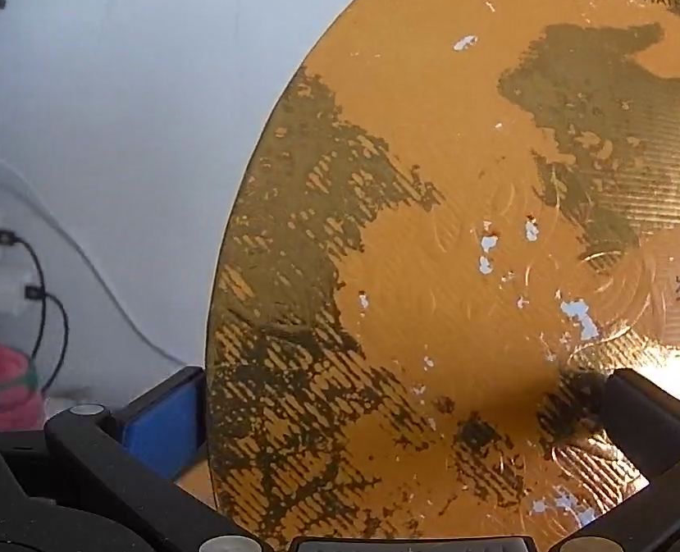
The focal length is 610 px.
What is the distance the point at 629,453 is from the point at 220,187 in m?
0.50

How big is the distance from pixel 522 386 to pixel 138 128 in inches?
19.67

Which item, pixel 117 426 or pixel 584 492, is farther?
pixel 584 492

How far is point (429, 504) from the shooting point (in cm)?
12.0

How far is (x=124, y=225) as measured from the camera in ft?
1.85

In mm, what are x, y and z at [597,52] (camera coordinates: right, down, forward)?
(58, -51, 124)

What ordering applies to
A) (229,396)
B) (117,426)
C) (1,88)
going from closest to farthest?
(117,426)
(229,396)
(1,88)

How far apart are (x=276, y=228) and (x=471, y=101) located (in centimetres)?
5.0

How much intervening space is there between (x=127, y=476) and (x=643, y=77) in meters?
0.13

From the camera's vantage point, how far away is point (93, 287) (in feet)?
1.89

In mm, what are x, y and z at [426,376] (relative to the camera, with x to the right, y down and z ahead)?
(18, 21, 126)

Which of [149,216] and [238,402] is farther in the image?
[149,216]

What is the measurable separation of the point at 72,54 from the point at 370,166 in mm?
497

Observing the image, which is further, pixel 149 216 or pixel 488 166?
pixel 149 216

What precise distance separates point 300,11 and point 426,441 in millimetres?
503

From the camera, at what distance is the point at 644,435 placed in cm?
10.8

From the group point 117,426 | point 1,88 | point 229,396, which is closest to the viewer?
point 117,426

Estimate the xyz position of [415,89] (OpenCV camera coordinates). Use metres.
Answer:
(0.016, -0.040, 0.126)

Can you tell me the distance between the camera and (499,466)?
0.12 m

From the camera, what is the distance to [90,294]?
0.58 m

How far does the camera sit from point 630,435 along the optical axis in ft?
0.37

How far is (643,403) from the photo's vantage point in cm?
10.9

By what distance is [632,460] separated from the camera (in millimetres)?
113
